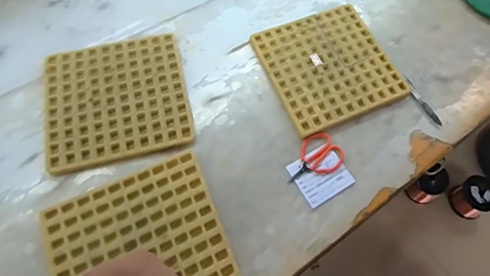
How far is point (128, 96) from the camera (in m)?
0.78
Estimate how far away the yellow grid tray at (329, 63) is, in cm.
86.6
